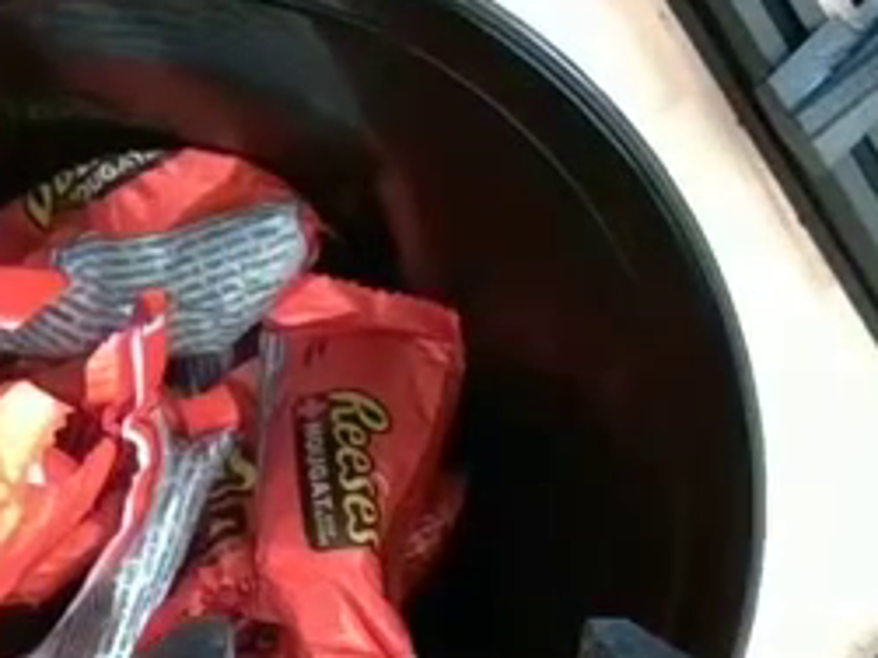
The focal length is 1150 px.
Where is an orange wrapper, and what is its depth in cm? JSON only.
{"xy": [358, 344], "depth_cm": 20.8}
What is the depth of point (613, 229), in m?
0.155
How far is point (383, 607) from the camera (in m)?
0.187
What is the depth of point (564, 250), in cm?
16.9
